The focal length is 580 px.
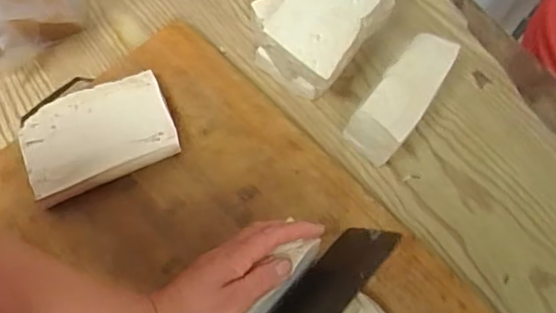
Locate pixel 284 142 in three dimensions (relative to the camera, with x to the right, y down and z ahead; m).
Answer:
(0.007, -0.014, 0.570)

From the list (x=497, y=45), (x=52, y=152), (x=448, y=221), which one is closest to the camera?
(x=52, y=152)

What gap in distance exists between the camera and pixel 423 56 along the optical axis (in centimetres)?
56.6

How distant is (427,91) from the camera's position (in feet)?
1.819

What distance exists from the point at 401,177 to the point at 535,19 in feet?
2.152

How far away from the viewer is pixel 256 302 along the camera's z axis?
0.447 metres

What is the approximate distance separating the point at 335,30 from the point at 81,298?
12.76 inches

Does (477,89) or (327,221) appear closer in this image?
(327,221)

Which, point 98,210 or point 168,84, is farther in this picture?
point 168,84

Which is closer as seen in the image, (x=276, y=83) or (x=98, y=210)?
(x=98, y=210)

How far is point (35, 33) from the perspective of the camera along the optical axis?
0.598m

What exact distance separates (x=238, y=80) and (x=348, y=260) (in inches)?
8.80

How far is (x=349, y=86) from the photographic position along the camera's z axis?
62.9 cm

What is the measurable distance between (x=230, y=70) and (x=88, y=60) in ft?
0.514

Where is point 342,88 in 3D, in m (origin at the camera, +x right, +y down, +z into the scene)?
(0.070, -0.073, 0.627)

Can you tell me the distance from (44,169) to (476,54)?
46.4 centimetres

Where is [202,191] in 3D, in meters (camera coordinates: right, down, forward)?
(-0.072, 0.033, 0.551)

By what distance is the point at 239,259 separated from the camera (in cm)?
44.1

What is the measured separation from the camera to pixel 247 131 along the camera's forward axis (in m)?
0.572

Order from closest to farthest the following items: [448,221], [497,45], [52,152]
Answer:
[52,152]
[448,221]
[497,45]

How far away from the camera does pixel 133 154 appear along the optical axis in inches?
21.00

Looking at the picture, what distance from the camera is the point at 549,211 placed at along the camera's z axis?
0.581 meters

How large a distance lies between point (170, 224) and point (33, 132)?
14.9cm
